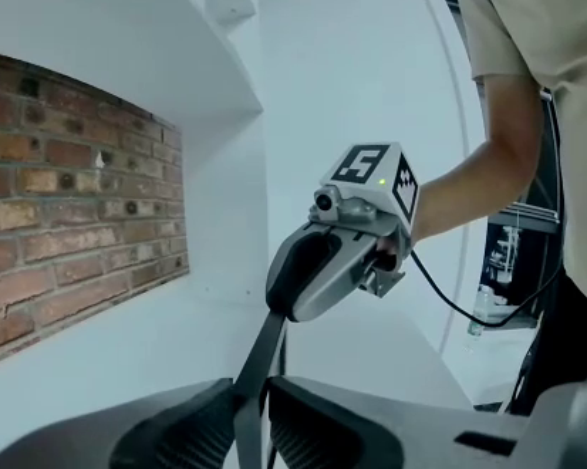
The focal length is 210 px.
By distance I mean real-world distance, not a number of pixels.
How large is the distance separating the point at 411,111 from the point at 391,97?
79 mm

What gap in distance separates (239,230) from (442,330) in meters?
0.720

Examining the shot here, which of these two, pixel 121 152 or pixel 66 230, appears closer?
pixel 66 230

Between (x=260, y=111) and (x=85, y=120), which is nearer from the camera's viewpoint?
(x=85, y=120)

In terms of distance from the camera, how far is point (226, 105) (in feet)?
1.546

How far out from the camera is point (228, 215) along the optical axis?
0.553 metres

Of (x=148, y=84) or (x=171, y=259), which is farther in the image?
(x=171, y=259)

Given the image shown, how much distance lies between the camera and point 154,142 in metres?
0.535

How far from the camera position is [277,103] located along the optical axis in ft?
1.803

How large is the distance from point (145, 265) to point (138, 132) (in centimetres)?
36.7

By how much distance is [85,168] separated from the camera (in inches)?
12.52

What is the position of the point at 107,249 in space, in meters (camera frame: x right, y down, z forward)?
(-0.410, 0.018, 0.368)

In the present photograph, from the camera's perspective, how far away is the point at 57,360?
0.161m

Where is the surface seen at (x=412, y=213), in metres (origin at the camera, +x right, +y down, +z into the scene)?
(0.122, -0.023, 0.216)

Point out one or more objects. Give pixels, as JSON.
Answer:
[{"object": "brick wall", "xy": [4, 195]}]

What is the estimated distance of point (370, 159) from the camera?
21.4 cm

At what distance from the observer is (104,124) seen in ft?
1.176

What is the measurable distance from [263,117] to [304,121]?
4.41 inches
